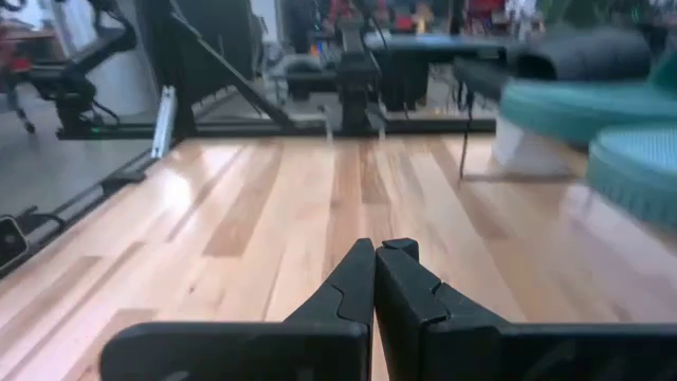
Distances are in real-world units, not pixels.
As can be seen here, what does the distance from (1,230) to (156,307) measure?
19.7 cm

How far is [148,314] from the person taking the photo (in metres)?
0.296

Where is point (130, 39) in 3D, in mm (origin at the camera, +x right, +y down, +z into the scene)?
(-533, -390, 865)

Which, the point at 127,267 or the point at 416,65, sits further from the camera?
the point at 416,65

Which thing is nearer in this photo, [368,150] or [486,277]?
[486,277]

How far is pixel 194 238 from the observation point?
40.0 centimetres

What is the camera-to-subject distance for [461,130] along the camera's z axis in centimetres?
74.5

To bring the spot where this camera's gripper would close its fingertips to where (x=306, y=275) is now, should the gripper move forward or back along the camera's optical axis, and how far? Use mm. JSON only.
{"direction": "forward", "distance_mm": 233}

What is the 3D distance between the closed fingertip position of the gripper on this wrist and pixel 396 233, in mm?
305

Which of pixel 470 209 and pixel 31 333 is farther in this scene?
pixel 470 209

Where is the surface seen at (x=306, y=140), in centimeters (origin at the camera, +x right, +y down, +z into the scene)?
(-7.1, -11.1, 72.0)

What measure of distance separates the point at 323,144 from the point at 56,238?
0.445 m

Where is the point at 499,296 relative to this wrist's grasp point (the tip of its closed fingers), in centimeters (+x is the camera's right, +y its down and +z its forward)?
(13.5, 7.6, 20.3)

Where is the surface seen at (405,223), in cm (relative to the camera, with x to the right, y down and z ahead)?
(8.1, 3.8, 42.5)

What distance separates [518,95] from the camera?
0.207 meters

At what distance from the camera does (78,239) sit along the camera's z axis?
0.400 m

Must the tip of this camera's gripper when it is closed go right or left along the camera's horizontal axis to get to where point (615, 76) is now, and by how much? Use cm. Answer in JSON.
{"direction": "right", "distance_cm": 20.3}

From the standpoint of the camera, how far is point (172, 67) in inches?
26.33

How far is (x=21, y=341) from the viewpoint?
27.3 centimetres

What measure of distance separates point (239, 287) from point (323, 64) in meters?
0.910

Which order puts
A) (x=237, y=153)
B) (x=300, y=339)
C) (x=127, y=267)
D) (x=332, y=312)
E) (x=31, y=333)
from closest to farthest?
(x=300, y=339) → (x=332, y=312) → (x=31, y=333) → (x=127, y=267) → (x=237, y=153)

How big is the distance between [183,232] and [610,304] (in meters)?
0.446

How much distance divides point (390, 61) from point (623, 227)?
33.11 inches

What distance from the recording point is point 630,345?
3.5 cm

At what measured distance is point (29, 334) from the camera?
27.9 centimetres

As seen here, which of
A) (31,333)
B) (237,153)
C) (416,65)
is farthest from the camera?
(416,65)

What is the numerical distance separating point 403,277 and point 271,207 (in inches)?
15.79
